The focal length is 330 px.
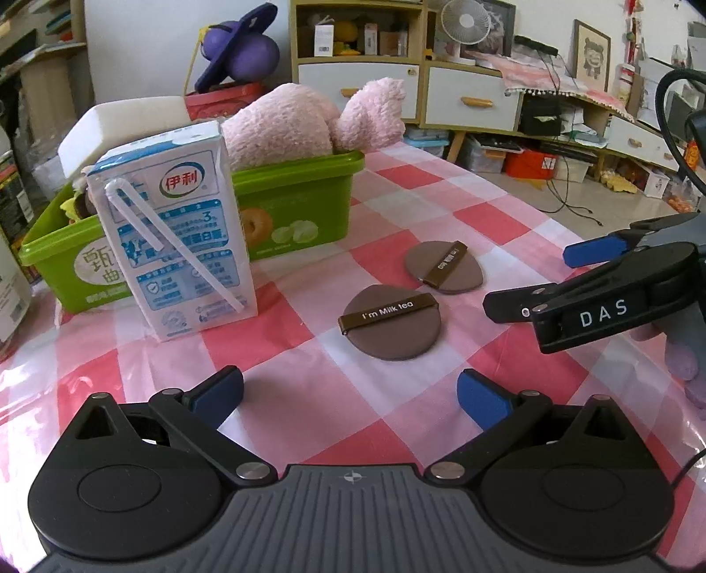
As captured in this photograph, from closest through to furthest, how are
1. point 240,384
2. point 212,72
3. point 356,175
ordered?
point 240,384 < point 356,175 < point 212,72

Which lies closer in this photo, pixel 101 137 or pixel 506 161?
pixel 101 137

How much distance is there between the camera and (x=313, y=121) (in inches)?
6.69

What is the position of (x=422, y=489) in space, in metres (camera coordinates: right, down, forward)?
(0.013, 0.037, 0.055)

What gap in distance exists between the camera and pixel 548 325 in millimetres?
112

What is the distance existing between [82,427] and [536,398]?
134 mm

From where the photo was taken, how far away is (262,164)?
0.17m

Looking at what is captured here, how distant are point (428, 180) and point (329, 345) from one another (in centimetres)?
23.0

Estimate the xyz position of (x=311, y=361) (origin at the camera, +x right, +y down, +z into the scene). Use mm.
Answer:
(-20, 31, 158)

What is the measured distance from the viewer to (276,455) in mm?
123

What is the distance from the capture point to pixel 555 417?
80 millimetres

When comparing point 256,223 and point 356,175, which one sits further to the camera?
point 356,175

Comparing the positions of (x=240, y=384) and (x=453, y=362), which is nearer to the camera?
(x=240, y=384)

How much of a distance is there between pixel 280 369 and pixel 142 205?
0.10 metres

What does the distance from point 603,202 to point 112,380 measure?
61.90 inches

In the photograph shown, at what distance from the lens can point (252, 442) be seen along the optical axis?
0.13 metres

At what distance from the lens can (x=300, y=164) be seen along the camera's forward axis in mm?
182

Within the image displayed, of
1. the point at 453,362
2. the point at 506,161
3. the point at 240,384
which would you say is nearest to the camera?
the point at 240,384

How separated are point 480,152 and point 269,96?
1099 millimetres

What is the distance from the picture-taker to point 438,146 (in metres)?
1.03

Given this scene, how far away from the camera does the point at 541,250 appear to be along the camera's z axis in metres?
0.23

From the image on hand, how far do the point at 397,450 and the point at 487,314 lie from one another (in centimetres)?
9.5

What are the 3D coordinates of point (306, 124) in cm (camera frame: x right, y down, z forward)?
(-2.6, -9.9, 16.8)
